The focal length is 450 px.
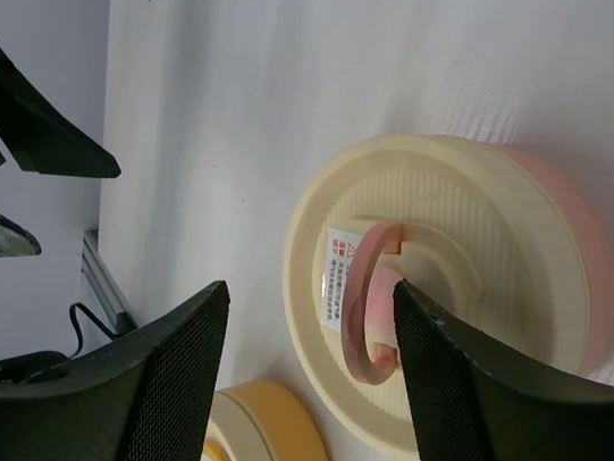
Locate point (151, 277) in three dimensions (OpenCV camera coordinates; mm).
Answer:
(-179, 54, 518)

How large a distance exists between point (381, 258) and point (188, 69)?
1.058 ft

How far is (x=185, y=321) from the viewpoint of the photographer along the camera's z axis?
104mm

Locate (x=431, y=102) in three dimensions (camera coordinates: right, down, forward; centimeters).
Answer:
(5.9, -6.1, 20.9)

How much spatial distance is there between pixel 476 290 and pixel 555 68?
97 millimetres

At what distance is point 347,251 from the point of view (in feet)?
0.550

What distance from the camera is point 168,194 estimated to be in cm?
46.1

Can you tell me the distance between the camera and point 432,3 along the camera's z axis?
20.4 centimetres

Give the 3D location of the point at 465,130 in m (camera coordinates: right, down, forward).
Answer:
(0.071, -0.045, 0.196)

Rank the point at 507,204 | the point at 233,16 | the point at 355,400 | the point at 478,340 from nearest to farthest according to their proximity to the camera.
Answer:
the point at 478,340 → the point at 507,204 → the point at 355,400 → the point at 233,16

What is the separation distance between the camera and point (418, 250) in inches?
5.64

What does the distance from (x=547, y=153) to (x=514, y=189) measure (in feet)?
0.188

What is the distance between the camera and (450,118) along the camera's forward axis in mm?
202

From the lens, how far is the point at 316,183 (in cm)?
18.3

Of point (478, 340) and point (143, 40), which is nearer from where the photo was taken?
point (478, 340)

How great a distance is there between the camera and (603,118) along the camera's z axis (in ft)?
0.504

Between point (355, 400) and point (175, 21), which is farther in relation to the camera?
point (175, 21)

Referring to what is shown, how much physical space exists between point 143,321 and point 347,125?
1.353 ft

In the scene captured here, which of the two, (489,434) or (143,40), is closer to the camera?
(489,434)

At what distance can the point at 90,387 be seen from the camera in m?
0.065

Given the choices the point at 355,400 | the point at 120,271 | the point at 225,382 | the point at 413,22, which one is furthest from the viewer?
the point at 120,271

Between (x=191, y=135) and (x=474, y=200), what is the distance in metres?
0.329
